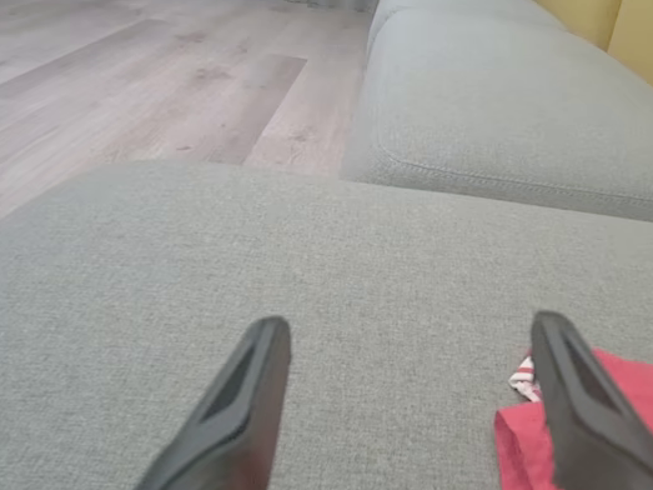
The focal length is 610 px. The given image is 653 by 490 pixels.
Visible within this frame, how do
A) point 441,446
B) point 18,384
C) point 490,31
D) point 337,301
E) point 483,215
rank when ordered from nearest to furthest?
point 441,446 < point 18,384 < point 337,301 < point 483,215 < point 490,31

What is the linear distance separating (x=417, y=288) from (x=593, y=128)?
50.3cm

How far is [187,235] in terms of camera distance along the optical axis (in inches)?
15.83

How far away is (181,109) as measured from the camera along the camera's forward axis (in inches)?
69.77

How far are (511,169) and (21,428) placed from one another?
54.2cm

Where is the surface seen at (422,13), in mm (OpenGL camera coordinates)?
(234, 560, -1488)

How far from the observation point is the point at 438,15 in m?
1.444

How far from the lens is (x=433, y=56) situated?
1026 mm

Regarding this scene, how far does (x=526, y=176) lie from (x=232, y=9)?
2882mm

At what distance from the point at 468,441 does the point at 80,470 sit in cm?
15.5

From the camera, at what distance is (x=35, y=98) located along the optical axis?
5.666 ft

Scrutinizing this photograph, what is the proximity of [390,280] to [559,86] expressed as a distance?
0.676 m

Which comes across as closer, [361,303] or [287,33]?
[361,303]

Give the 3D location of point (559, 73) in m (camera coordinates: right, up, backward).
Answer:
(0.392, 0.290, -1.000)

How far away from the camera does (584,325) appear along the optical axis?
12.84 inches

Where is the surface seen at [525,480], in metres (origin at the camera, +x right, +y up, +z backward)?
(0.078, -0.093, -0.228)

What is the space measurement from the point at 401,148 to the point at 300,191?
24.2 centimetres

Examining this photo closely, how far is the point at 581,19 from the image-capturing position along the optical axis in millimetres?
1775

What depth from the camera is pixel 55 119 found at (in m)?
1.597

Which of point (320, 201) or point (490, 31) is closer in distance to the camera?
point (320, 201)

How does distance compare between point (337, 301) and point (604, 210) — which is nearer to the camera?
point (337, 301)

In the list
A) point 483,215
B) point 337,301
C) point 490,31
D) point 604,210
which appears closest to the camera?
point 337,301

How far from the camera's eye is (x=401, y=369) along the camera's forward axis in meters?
0.291
